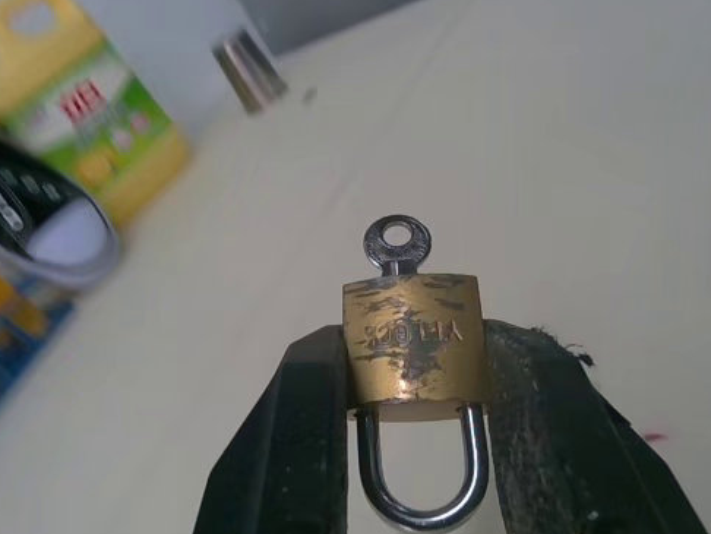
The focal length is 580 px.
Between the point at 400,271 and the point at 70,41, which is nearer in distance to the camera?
the point at 400,271

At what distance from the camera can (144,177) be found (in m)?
0.584

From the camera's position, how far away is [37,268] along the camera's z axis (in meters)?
0.477

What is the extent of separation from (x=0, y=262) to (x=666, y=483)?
0.519m

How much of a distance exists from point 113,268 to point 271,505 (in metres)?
0.501

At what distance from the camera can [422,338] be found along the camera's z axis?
87 millimetres

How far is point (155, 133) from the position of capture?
1.941 feet

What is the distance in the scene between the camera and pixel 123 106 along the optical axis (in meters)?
0.569

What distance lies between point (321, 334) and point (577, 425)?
0.134 feet

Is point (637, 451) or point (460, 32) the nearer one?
point (637, 451)

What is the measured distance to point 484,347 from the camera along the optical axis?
89 mm

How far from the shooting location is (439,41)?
49.9cm

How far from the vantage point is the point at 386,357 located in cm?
8.8

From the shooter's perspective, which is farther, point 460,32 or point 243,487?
point 460,32

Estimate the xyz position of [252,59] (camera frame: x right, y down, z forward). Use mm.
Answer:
(-108, -219, 614)

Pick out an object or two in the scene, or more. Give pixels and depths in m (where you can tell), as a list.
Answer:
- brass padlock [414, 343]: 0.087 m
- key [397, 245]: 0.102 m
- shackle [423, 468]

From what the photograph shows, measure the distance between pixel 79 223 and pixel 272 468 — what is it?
1.598 feet

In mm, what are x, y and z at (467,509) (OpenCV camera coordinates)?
(17, 37, 85)
